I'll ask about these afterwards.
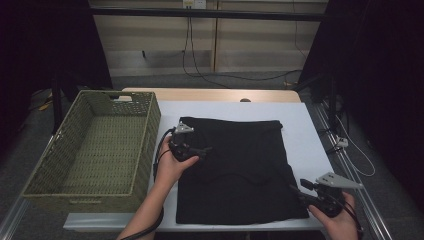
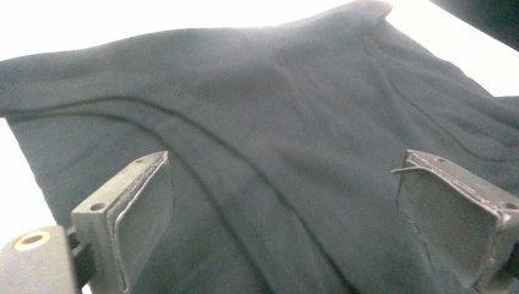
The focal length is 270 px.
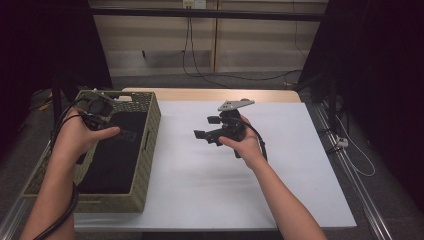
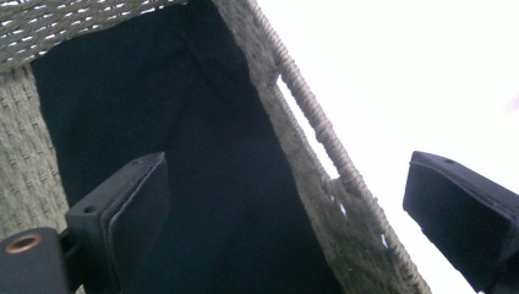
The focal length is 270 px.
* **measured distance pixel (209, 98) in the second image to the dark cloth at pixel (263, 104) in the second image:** 3.9 cm.
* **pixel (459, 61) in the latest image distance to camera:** 31.4 cm.
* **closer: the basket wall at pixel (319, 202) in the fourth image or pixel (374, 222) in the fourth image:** Pixel (374, 222) in the fourth image.
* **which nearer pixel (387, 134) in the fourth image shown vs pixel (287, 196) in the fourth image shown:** Pixel (287, 196) in the fourth image shown.
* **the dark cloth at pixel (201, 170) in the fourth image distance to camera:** 24.4 cm.
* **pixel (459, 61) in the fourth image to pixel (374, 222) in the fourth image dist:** 28.3 cm.
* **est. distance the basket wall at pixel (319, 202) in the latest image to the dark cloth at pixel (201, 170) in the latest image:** 10.8 cm.
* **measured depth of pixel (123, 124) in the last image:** 24.4 cm.
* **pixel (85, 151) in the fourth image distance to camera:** 23.7 cm.
